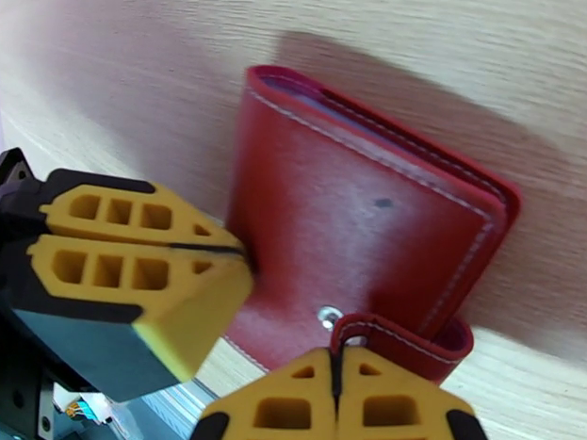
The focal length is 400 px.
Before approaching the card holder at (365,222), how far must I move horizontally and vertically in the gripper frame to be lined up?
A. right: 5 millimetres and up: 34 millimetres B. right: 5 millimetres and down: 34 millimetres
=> A. right: 5 millimetres and up: 34 millimetres
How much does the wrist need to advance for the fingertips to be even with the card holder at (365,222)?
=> 14 millimetres
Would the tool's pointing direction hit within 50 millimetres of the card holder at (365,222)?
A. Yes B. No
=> A. Yes
